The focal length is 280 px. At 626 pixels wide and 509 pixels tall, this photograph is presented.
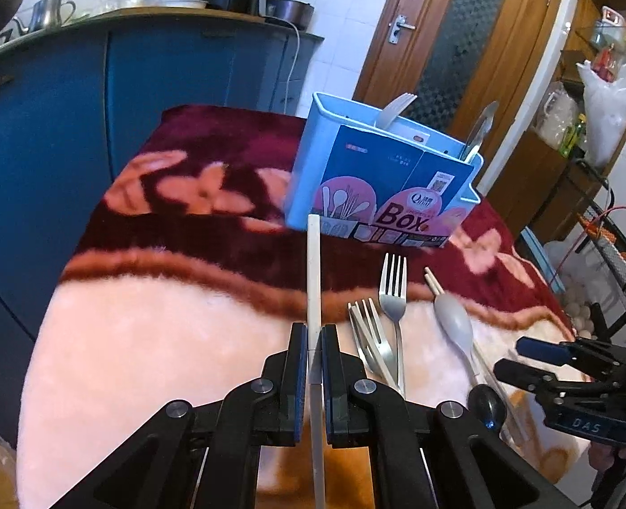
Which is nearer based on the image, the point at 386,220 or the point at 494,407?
the point at 494,407

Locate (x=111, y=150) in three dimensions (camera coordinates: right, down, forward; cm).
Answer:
(-45.3, -23.6, 46.6)

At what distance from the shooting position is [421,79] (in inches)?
45.77

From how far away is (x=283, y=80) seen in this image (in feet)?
3.695

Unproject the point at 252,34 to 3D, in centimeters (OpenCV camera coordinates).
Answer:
(-20.9, -74.5, 69.8)

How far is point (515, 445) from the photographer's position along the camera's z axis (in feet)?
0.434

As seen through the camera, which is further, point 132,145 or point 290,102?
point 290,102

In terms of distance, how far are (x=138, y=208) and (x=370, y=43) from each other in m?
1.462

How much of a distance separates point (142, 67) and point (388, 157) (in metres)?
0.597

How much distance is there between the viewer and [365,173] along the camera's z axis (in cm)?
20.0

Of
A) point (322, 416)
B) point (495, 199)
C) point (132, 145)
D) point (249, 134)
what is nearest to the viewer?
point (322, 416)

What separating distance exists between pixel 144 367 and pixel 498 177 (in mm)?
1633

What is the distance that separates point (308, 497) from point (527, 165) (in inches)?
55.74

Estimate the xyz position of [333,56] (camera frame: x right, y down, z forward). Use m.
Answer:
(0.107, -1.097, 1.245)

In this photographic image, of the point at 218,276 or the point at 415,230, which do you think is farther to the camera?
the point at 415,230

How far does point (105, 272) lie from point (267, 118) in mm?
387

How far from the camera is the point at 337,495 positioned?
0.105 metres

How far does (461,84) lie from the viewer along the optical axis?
43.37 inches

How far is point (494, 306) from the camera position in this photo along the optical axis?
0.243 meters

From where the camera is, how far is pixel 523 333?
0.225 meters

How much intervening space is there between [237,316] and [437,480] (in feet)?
0.480

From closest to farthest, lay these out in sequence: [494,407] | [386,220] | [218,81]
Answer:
[494,407]
[386,220]
[218,81]

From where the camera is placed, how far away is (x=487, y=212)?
410 mm
